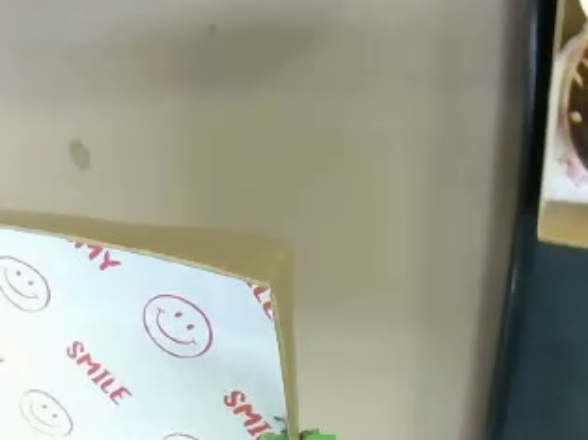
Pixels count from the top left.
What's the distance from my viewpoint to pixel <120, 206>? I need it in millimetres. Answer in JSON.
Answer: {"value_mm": 355}
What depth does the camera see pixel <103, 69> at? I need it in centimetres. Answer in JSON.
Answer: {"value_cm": 33.0}
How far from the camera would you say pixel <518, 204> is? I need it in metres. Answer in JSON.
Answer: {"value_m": 0.312}
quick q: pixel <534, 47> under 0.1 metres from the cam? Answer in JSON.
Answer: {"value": false}
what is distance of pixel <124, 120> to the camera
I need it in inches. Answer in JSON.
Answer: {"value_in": 13.3}
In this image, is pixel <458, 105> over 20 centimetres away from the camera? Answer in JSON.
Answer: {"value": true}
